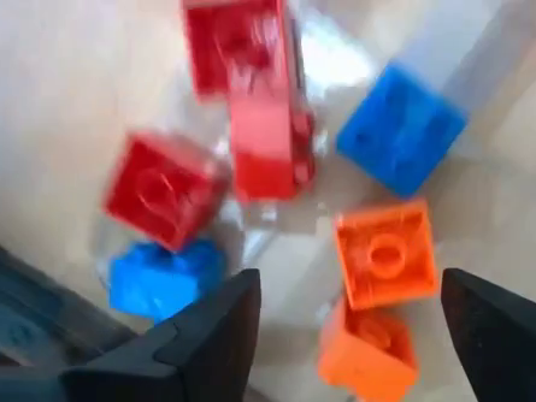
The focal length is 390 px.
From the blue block at x=406, y=125 to the red-orange square block at x=384, y=241 it is 39 mm.
A gripper closing on the blue block at x=406, y=125 needs an opening of about 31 mm.
Looking through the camera, the blue block at x=406, y=125 is about 123 mm away.
Edge to edge, the red-orange square block at x=384, y=241 spans 30 mm.
